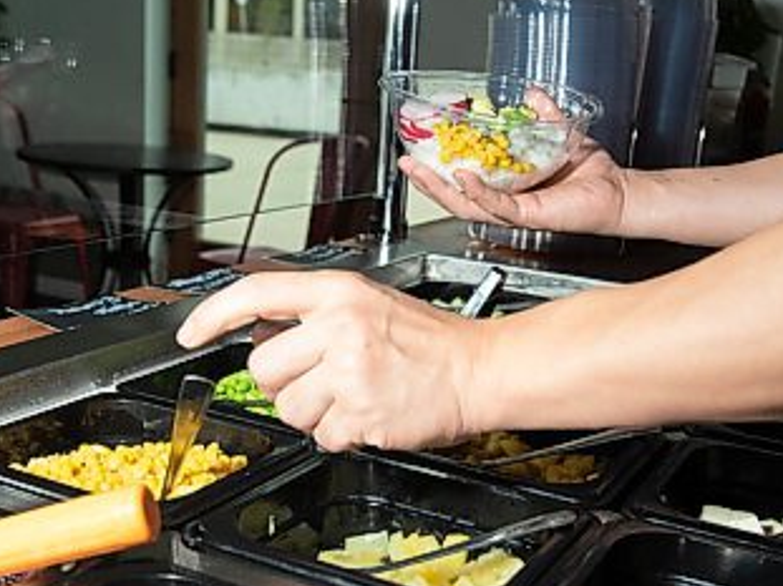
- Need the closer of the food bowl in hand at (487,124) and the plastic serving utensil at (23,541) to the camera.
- the plastic serving utensil
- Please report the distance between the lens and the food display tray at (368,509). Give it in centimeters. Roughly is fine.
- 97cm
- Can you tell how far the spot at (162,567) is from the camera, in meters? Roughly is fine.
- 0.83m
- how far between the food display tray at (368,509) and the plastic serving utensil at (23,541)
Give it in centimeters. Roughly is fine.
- 24cm
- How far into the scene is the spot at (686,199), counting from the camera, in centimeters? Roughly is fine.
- 119cm
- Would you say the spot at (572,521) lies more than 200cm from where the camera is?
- no
